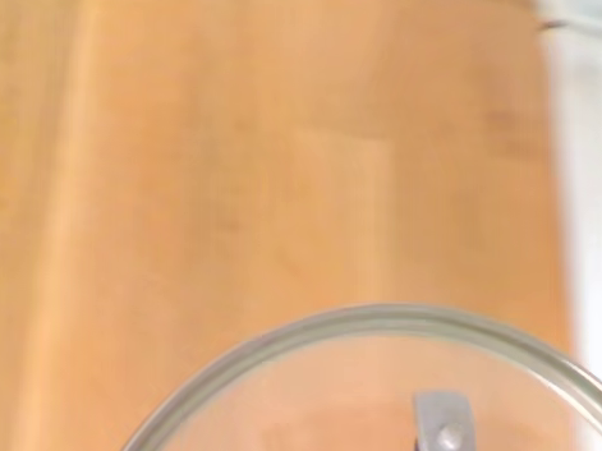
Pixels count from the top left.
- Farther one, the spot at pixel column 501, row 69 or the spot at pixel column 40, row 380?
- The spot at pixel column 501, row 69 is farther.
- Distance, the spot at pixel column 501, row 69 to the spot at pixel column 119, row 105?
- I'd say 21.5cm.
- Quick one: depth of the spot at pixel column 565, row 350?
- The camera is 39.1cm from the spot at pixel column 565, row 350.
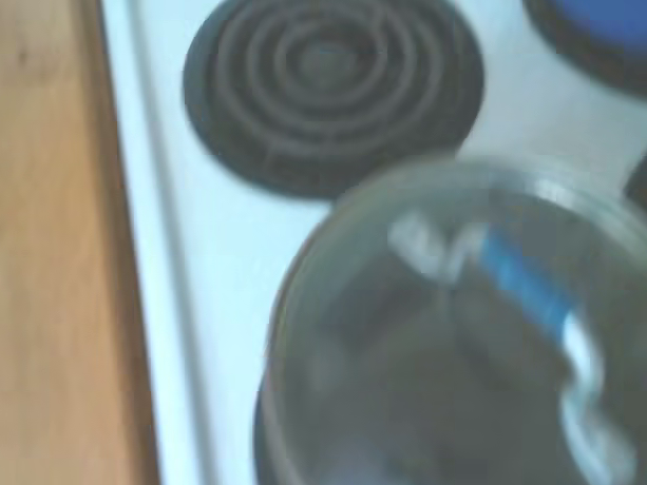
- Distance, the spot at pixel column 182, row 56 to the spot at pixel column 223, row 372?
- I'd say 21.4cm.
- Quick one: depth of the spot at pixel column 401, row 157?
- The camera is 38.3cm from the spot at pixel column 401, row 157.
